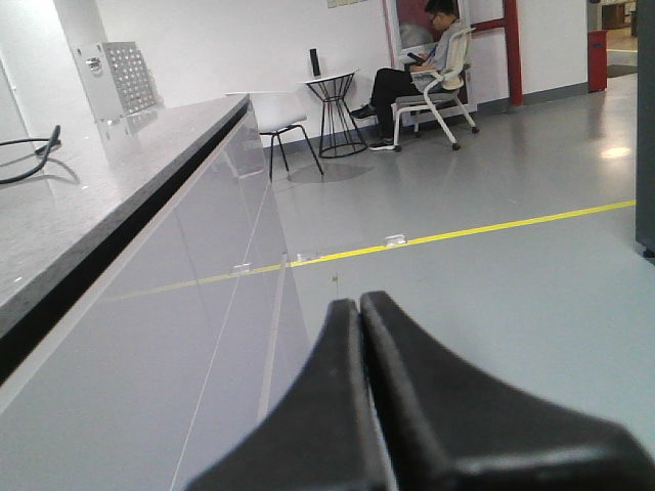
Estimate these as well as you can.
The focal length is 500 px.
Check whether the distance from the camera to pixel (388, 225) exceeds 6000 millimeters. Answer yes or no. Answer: No
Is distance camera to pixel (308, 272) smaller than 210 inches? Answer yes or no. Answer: Yes
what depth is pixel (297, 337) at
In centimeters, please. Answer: 130.7 centimeters
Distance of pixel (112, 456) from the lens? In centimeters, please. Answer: 36.2 centimeters
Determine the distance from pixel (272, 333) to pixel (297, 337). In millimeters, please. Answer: 316 millimeters
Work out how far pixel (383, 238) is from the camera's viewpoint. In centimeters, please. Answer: 254.3 centimeters
